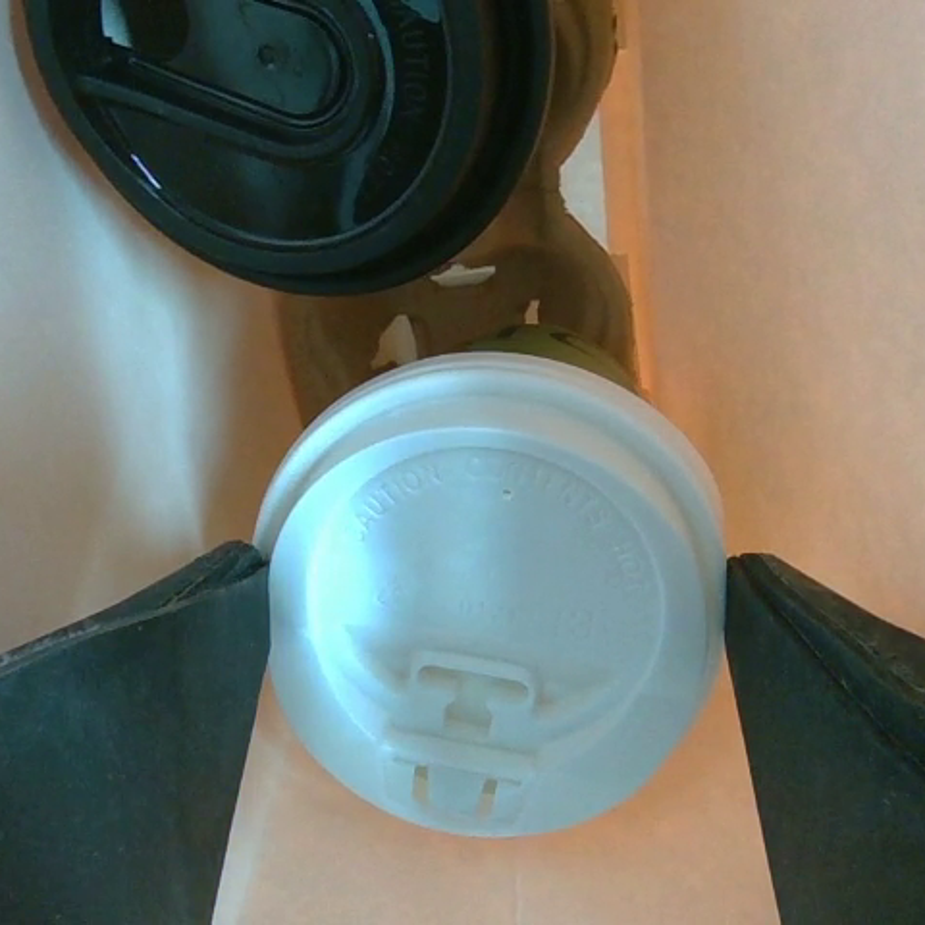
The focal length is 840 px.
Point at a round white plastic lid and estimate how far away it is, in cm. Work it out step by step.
Pixel: (492, 519)
Edge pixels: (467, 355), (524, 834)
Size in pixels = √((524 - 467)² + (834 - 355)²) = 482 px
Actual size ≈ 8.4 cm
Depth = focal length · actual size / size in pixels = 840 · 8.4 / 482 = 14.6 cm
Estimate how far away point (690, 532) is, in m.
0.14
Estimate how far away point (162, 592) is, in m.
0.12
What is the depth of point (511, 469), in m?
0.13
